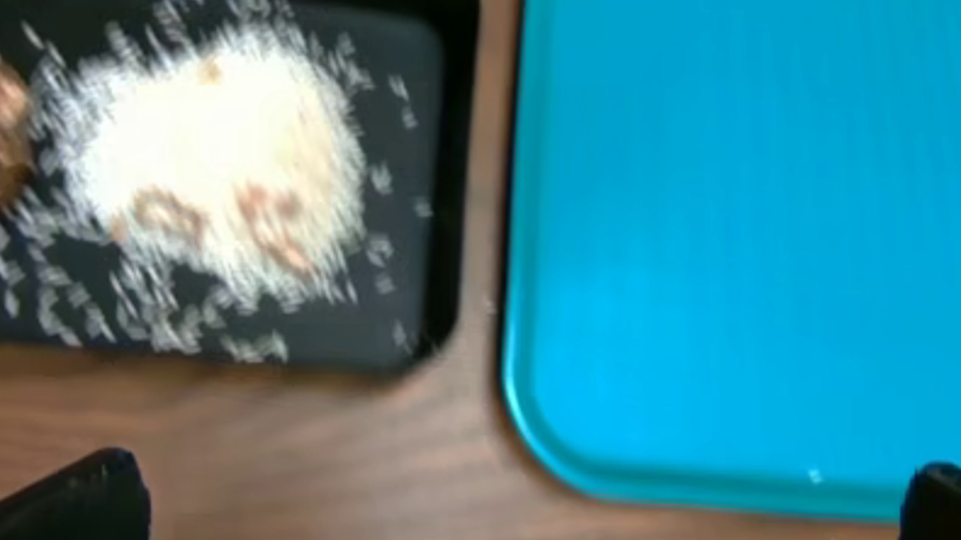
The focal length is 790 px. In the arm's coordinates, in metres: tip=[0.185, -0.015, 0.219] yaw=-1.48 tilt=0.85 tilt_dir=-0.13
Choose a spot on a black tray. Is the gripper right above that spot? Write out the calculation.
Black tray: pixel (375, 1)
Going straight down, the gripper lands at: (378, 507)
Gap right in the picture ≈ -0.019 m
Gap up in the picture ≈ 0.220 m
Picture right, in the arm's axes = (cos(yaw), sin(yaw)) = (cos(-1.48), sin(-1.48)) = (0.091, -0.996)
Picture up, in the arm's axes = (-sin(yaw), cos(yaw)) = (0.996, 0.091)
Move = gap right × picture right + gap up × picture up = -0.019 × (0.091, -0.996) + 0.220 × (0.996, 0.091) = (0.217, 0.039) m
Target = tip + move = (0.185, -0.015) + (0.217, 0.039) = (0.402, 0.024) m
Length of the move = √(0.217² + 0.039²) = 0.220 m
Lined up (within 0.02 m)? 0.220 ≥ 0.02, so no
